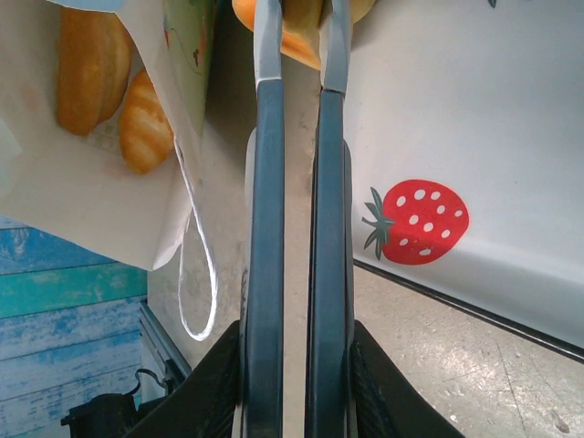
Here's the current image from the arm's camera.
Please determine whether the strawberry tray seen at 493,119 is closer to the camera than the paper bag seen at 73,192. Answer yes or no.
yes
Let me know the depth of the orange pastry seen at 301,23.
125 mm
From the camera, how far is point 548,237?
138 mm
